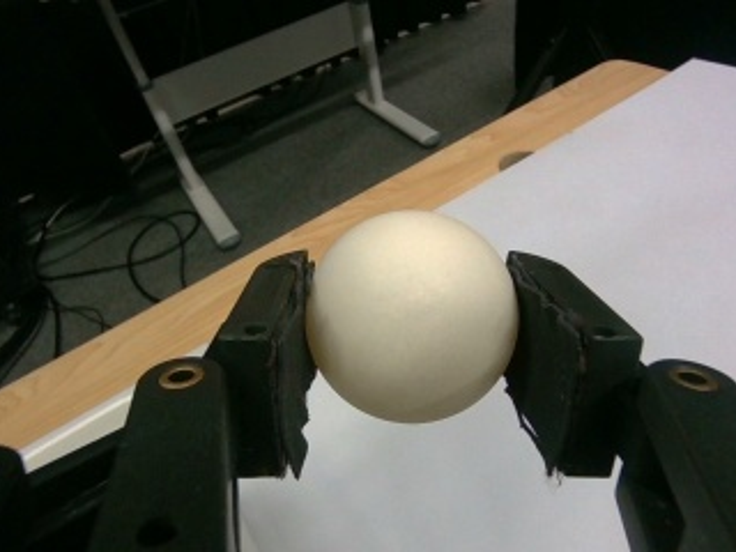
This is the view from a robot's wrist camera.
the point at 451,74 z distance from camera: 79.8 inches
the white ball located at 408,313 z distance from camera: 3.3 inches
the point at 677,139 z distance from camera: 18.3 inches
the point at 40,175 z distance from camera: 63.6 inches
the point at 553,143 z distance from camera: 19.4 inches
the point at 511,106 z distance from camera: 62.5 inches
